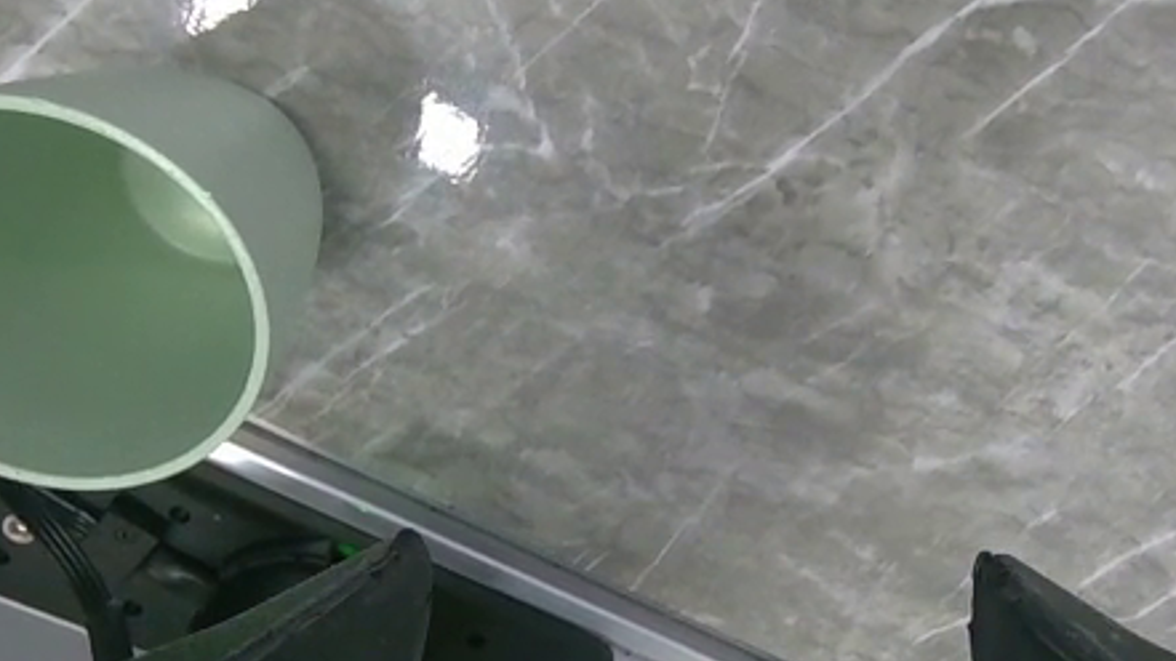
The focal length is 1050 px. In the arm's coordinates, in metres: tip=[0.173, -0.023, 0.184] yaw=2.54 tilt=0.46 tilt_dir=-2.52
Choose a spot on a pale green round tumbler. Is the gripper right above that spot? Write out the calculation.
Pale green round tumbler: pixel (108, 230)
Where the gripper would land: (625, 243)
Error right in the picture ≈ -0.136 m
Error up in the picture ≈ 0.012 m
Picture right, in the arm's axes = (cos(yaw), sin(yaw)) = (cos(2.54), sin(2.54)) = (-0.824, 0.566)
Picture up, in the arm's axes = (-sin(yaw), cos(yaw)) = (-0.566, -0.824)
Move = error right * picture right + error up * picture up = -0.136 * (-0.824, 0.566) + 0.012 * (-0.566, -0.824) = (0.105, -0.087) m
New position = tip + move = (0.173, -0.023) + (0.105, -0.087) = (0.278, -0.110) m
Distance to move = sqrt(0.105^2 + (-0.087)^2) = 0.136 m
Lined up (within 0.02 m)? 0.136 >= 0.02, so no
